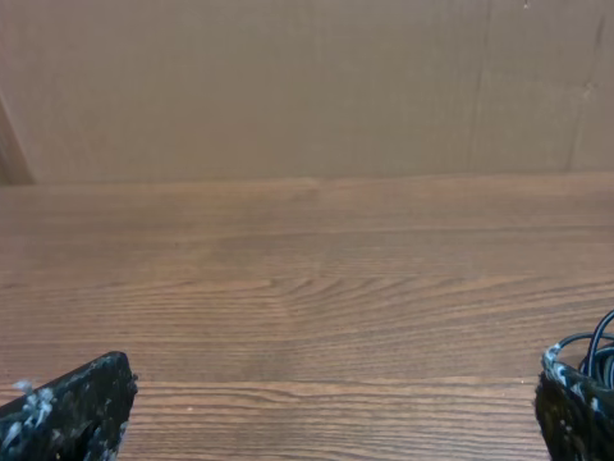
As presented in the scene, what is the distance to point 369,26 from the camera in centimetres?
52.0

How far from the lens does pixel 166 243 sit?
1.596 ft

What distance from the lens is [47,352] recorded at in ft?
1.148

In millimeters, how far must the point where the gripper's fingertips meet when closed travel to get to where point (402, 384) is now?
217

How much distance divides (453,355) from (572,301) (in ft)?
0.428

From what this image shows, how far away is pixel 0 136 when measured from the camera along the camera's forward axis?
64.2 centimetres

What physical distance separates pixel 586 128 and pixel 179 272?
22.36 inches

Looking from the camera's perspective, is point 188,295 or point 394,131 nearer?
point 188,295

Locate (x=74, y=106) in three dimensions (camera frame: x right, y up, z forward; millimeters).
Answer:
(-325, 174, 609)

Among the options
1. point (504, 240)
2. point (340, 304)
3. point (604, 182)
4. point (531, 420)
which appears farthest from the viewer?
point (604, 182)

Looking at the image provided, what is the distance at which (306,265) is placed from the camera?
427 mm

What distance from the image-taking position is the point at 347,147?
59.9cm

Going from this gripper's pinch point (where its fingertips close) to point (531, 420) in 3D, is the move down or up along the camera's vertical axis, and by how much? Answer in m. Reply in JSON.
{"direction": "down", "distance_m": 0.088}

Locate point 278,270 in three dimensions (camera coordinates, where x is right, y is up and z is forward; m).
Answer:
(-0.028, -0.040, 0.422)

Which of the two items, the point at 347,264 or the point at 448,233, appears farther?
the point at 448,233

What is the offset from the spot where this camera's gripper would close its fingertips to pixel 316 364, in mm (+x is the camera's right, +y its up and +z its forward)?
(1, -67, 218)

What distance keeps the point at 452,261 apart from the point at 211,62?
1.319 feet

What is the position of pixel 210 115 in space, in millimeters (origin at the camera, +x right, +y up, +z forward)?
(-134, 161, 595)

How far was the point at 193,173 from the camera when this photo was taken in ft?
2.103

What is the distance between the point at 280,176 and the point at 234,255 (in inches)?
8.32

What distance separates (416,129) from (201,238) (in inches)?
12.85

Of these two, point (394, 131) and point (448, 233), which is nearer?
point (448, 233)

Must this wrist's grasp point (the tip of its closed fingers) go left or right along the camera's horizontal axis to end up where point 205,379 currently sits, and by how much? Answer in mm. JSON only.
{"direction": "left", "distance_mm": 81}

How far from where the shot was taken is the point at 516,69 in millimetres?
526

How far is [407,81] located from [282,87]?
0.555ft

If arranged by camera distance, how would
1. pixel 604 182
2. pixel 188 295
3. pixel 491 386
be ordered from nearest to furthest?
pixel 491 386
pixel 188 295
pixel 604 182

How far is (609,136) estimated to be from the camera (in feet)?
1.820
